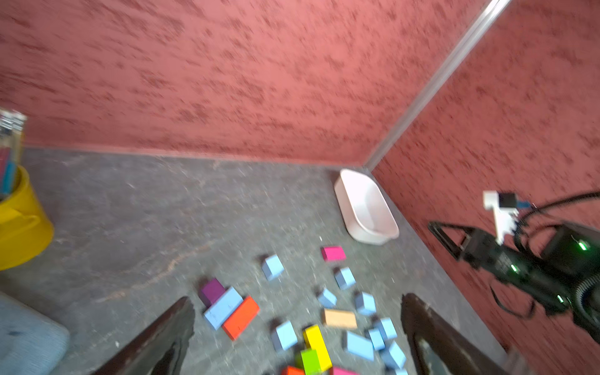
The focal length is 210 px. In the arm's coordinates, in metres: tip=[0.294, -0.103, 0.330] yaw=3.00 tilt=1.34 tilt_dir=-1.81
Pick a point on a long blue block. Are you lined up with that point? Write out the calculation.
Long blue block: at (223, 307)
Going straight down, the gripper lands: below the image
Gap right in the image ≈ 0.000 m
Gap up in the image ≈ 0.104 m
Image right, in the arm's axes = (cos(yaw), sin(yaw)) = (cos(3.00), sin(3.00)) = (-0.990, 0.141)
Image up, in the arm's axes = (-sin(yaw), cos(yaw)) = (-0.141, -0.990)
Move = gap right * image right + gap up * image up = 0.000 * (-0.990, 0.141) + 0.104 * (-0.141, -0.990) = (-0.015, -0.103) m
Target = tip + move = (0.294, -0.103) + (-0.015, -0.103) = (0.279, -0.206) m
Length of the move = sqrt((-0.015)^2 + (-0.103)^2) = 0.104 m
Lined up (within 0.02 m)? 0.104 >= 0.02, so no
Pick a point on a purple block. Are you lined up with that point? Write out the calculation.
Purple block: at (211, 290)
Going straight down, the gripper lands: below the image
Gap right in the image ≈ -0.027 m
Gap up in the image ≈ 0.119 m
Image right, in the arm's axes = (cos(yaw), sin(yaw)) = (cos(3.00), sin(3.00)) = (-0.990, 0.141)
Image up, in the arm's axes = (-sin(yaw), cos(yaw)) = (-0.141, -0.990)
Move = gap right * image right + gap up * image up = -0.027 * (-0.990, 0.141) + 0.119 * (-0.141, -0.990) = (0.010, -0.122) m
Target = tip + move = (0.294, -0.103) + (0.010, -0.122) = (0.304, -0.225) m
Length of the move = sqrt(0.010^2 + (-0.122)^2) = 0.122 m
Lined up (within 0.02 m)? 0.122 >= 0.02, so no
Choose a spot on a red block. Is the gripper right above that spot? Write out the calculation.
Red block: at (241, 317)
Going straight down, the gripper lands: below the image
Gap right in the image ≈ 0.034 m
Gap up in the image ≈ 0.095 m
Image right, in the arm's axes = (cos(yaw), sin(yaw)) = (cos(3.00), sin(3.00)) = (-0.990, 0.141)
Image up, in the arm's axes = (-sin(yaw), cos(yaw)) = (-0.141, -0.990)
Move = gap right * image right + gap up * image up = 0.034 * (-0.990, 0.141) + 0.095 * (-0.141, -0.990) = (-0.047, -0.089) m
Target = tip + move = (0.294, -0.103) + (-0.047, -0.089) = (0.247, -0.192) m
Length of the move = sqrt((-0.047)^2 + (-0.089)^2) = 0.101 m
Lined up (within 0.02 m)? 0.101 >= 0.02, so no
